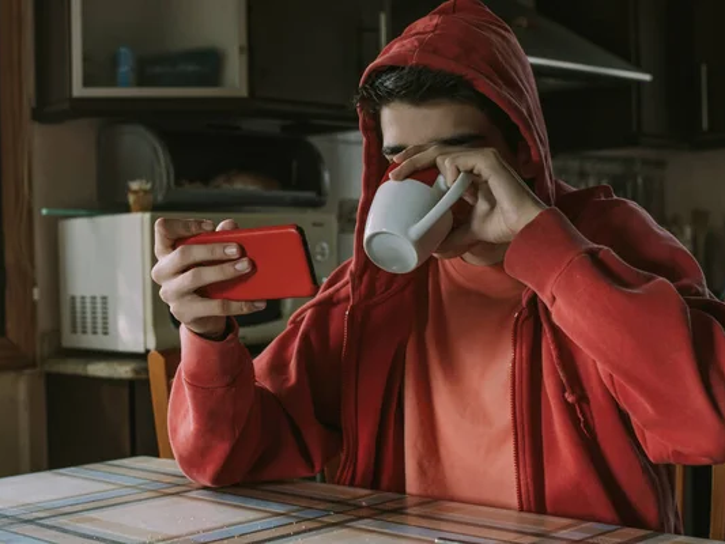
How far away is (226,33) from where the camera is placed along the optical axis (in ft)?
8.18

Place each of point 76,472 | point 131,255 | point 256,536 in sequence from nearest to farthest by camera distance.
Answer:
point 256,536, point 76,472, point 131,255

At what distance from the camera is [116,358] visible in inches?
94.1

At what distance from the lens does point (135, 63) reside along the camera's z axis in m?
2.48

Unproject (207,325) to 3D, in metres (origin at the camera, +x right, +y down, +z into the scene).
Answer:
(-0.17, 0.06, 1.14)

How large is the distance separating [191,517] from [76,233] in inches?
59.7

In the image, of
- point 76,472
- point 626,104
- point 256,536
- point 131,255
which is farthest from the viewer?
point 626,104

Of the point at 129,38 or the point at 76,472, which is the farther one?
the point at 129,38

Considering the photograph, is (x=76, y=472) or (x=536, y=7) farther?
(x=536, y=7)

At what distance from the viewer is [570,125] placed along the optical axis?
11.6ft

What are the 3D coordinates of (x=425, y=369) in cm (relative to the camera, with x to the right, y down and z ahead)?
(8, 12, 129)

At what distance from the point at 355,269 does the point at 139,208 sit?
1.22m

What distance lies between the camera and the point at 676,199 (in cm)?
401

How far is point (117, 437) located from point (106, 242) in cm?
44

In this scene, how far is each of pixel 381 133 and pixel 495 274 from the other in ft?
0.79

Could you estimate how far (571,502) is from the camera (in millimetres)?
1129

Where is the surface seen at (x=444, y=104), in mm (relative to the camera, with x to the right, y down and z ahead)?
(93, -192, 1195)

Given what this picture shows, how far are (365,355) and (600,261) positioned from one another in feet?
1.19

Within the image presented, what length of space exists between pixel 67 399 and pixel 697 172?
8.39 ft

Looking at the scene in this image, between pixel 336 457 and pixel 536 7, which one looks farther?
pixel 536 7

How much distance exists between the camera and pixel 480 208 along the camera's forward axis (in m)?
1.07

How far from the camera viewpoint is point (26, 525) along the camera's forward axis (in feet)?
3.33

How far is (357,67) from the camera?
268cm
